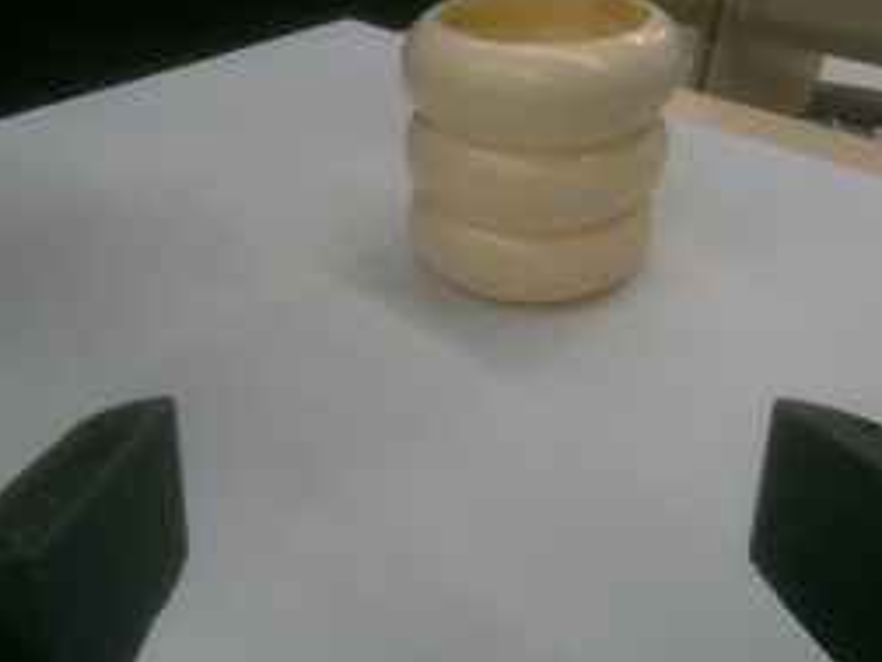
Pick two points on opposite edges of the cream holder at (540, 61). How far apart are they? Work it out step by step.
Physical size ~ 9.5 cm
Edges: (407, 143), (666, 143)
Apparent size = 666 - 407 = 259 px
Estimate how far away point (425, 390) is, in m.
0.27
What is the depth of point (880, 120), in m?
1.85
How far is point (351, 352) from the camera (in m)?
0.29
